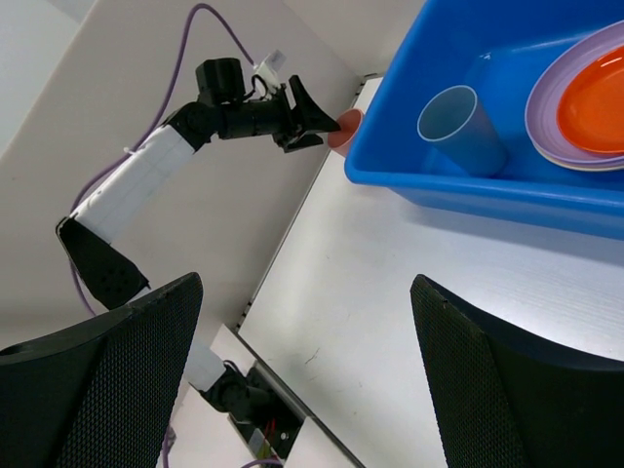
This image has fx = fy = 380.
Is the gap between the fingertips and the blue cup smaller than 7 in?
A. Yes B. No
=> B
